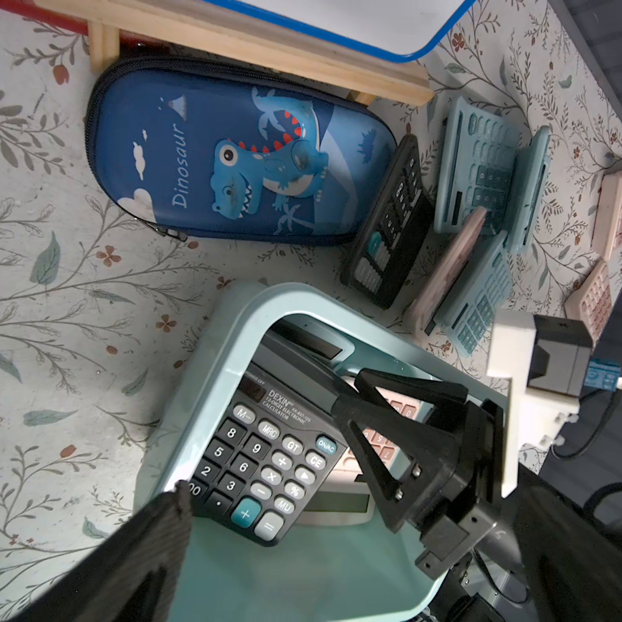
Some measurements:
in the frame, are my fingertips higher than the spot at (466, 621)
Yes.

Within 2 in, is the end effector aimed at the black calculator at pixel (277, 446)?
No.

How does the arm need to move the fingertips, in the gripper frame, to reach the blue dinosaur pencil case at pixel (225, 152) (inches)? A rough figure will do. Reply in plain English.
Should be 3 in to the left, 3 in up and 8 in forward.

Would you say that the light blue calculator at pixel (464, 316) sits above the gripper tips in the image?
Yes.

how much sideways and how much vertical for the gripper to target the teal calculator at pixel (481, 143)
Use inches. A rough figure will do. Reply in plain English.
6 in to the right and 3 in up, then it's aligned.

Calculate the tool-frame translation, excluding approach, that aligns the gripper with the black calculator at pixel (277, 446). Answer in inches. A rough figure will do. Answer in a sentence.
To center the black calculator at pixel (277, 446) on the tool axis, the gripper moves 2 in to the left and 5 in down.

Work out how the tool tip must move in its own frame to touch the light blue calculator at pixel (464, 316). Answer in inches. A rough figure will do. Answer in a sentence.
The TCP reaches the light blue calculator at pixel (464, 316) after a tool-frame translation of 5 in to the right, 4 in down and 12 in forward.

